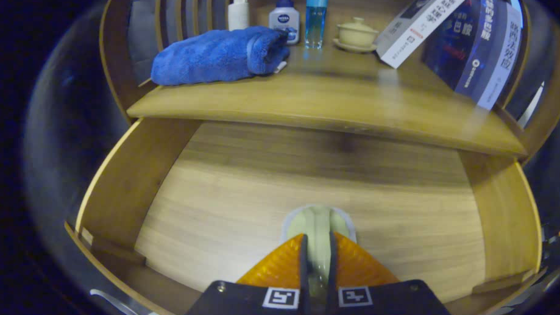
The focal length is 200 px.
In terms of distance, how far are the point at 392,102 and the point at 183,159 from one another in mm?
301

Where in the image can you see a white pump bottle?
(238, 8)

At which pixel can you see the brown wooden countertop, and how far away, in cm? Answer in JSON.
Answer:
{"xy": [322, 98], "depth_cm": 17.8}

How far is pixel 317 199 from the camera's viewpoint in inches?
8.99

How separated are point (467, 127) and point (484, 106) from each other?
0.394ft

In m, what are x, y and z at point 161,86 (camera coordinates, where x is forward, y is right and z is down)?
(0.249, -0.189, -0.122)

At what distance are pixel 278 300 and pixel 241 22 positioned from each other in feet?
1.488

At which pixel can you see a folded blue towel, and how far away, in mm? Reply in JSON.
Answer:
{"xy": [218, 55], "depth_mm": 182}

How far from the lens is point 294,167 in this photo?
265 mm

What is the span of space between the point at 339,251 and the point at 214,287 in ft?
0.256

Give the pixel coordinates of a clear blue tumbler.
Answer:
(315, 19)

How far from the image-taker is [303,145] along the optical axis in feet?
0.961

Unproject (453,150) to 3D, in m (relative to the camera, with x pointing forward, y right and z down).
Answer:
(0.254, 0.303, -0.017)

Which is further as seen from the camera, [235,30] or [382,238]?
[235,30]

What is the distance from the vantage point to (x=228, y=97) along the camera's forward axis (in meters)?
0.191

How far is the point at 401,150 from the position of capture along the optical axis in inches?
10.51

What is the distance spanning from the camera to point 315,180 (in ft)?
0.814

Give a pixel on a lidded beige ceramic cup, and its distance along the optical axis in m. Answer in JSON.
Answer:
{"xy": [356, 34], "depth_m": 0.261}

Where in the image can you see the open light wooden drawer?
(127, 177)

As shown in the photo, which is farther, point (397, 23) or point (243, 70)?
point (397, 23)

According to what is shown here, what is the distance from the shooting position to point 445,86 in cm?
21.1

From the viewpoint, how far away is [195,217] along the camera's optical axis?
22.7cm

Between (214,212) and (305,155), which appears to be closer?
(214,212)
